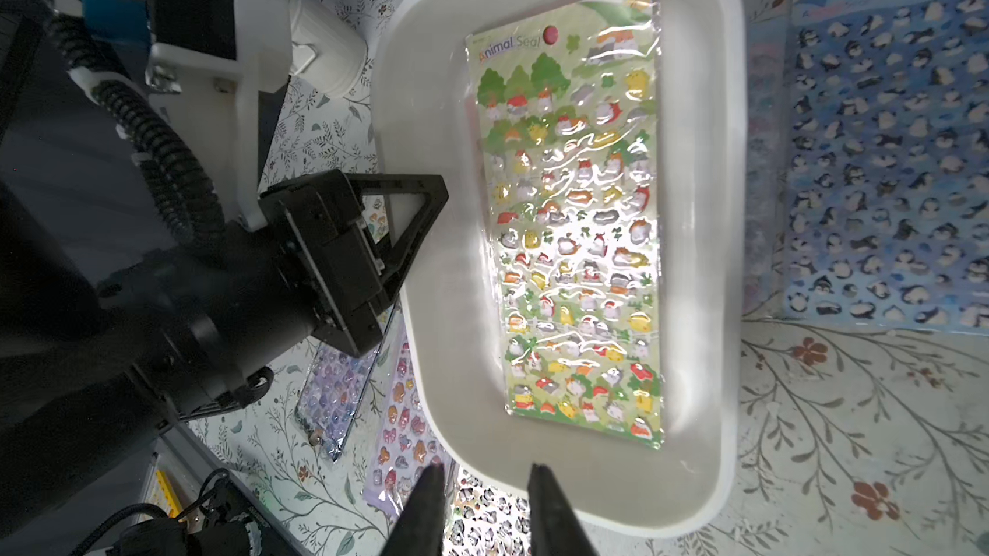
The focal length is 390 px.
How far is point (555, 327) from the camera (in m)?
0.228
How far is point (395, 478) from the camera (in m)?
0.376
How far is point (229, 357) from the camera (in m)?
0.137
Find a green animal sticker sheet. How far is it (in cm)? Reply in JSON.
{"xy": [563, 69], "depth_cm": 19.2}
